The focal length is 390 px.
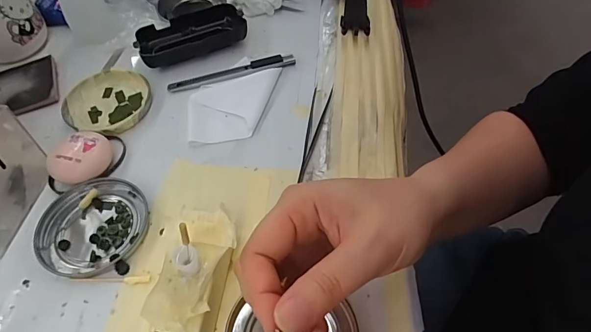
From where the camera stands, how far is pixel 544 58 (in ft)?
5.102

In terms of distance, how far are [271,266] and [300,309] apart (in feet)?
0.090

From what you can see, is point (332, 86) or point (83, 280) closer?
point (83, 280)

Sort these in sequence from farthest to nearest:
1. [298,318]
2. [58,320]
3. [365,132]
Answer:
[365,132], [58,320], [298,318]

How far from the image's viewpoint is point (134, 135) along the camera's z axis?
0.348 meters

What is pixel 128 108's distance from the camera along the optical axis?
37.0cm

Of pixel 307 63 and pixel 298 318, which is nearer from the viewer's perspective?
pixel 298 318

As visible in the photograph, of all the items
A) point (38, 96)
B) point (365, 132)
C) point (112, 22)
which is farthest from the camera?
point (112, 22)

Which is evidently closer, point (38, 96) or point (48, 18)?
point (38, 96)

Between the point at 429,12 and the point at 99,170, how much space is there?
4.629 feet

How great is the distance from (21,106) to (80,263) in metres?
0.185

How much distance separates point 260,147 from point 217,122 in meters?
0.051

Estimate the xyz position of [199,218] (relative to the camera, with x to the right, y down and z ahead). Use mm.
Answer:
(-64, 35, 261)

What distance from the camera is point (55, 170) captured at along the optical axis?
0.308 meters

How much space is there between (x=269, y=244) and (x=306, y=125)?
0.566 ft

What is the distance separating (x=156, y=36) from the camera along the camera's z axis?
0.410 m

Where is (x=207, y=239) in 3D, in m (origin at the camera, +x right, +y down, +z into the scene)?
(-0.056, 0.047, 0.252)

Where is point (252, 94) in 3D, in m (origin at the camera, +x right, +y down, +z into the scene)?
(-0.040, -0.067, 0.368)

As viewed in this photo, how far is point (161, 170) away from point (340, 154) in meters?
0.149

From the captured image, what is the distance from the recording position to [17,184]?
1.002 feet

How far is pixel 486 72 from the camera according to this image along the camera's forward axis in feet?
4.897

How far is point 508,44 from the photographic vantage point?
59.19 inches

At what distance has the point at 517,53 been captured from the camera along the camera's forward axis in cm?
151.0
